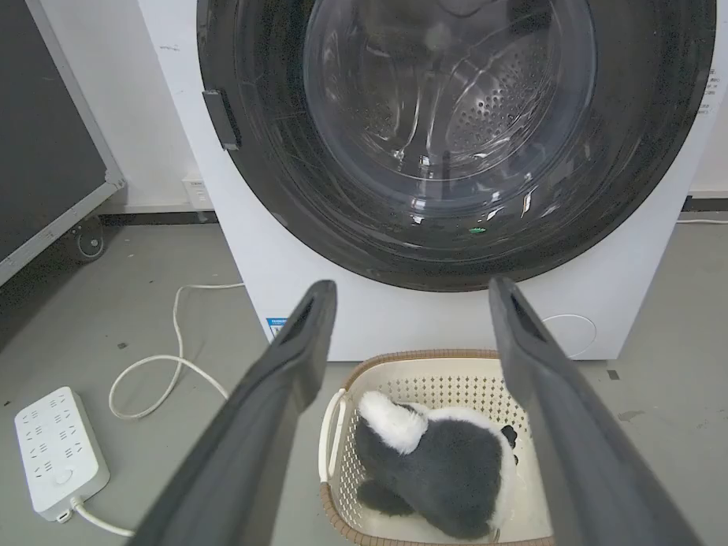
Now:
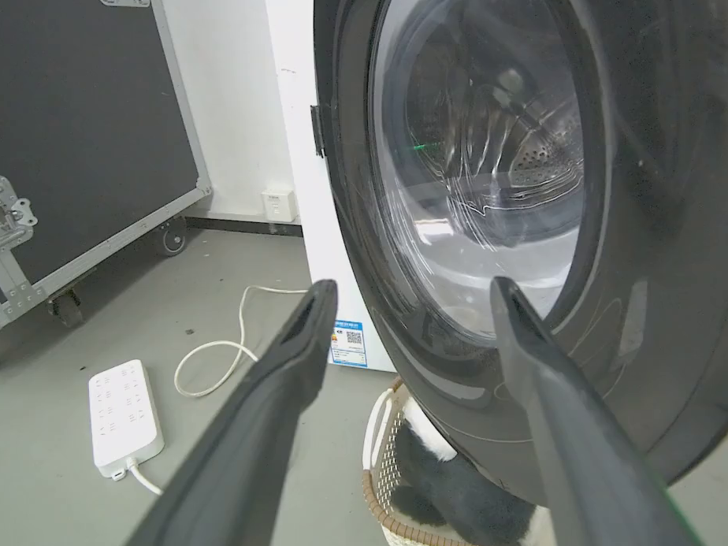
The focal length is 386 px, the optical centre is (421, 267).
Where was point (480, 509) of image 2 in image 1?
[446, 497]
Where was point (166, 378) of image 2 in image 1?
[101, 403]
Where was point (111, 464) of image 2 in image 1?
[53, 507]
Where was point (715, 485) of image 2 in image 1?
[666, 429]
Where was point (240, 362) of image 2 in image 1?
[182, 374]
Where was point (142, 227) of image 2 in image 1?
[47, 236]
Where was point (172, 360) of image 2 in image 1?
[105, 381]
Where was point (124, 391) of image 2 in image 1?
[56, 424]
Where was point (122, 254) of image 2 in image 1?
[33, 267]
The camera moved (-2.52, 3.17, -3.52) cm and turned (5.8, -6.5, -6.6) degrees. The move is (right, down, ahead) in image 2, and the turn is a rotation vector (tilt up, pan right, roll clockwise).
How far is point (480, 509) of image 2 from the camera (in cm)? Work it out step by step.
Same point in image 1: (446, 497)
Lens distortion: small
With the camera's turn undone = (446, 497) rotated by (-5.8, 6.5, 6.6) degrees = (462, 560)
Shift in y = 560 − 509 = 51 px
Pixels from centre = 560 − 267 = 293 px
Depth = (focal length × move down − pixels from centre × move ahead) ÷ shift = (386 × 3.17 − 293 × (-3.52)) ÷ 51 = (1223.62 − (-1031.36)) ÷ 51 = 2254.98 ÷ 51 = 44.2 cm
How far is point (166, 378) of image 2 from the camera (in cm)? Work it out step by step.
Same point in image 1: (101, 403)
Lens distortion: too large to triangulate
Depth by eye ≈ 76.7 cm
